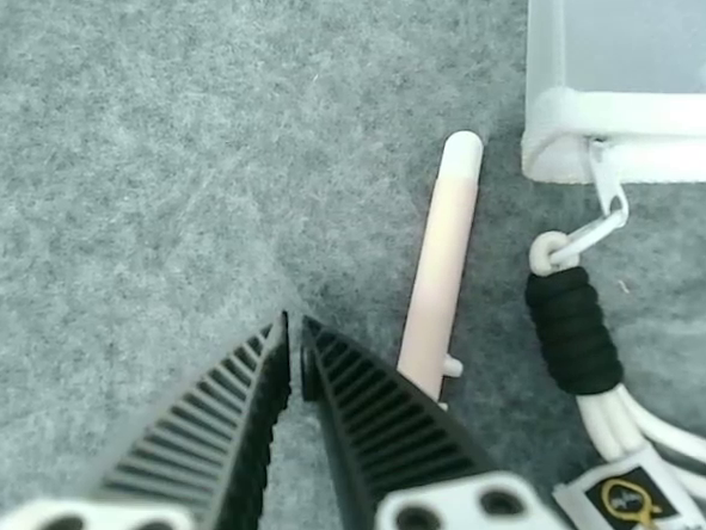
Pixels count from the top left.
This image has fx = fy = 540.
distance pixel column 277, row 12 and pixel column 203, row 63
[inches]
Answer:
1.3 in
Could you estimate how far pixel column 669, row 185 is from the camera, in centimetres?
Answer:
17.4 cm
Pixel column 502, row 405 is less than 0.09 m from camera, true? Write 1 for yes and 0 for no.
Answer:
0
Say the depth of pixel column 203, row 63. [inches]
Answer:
7.8 in
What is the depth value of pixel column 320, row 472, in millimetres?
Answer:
166 mm
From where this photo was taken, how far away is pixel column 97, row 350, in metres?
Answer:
0.177 m
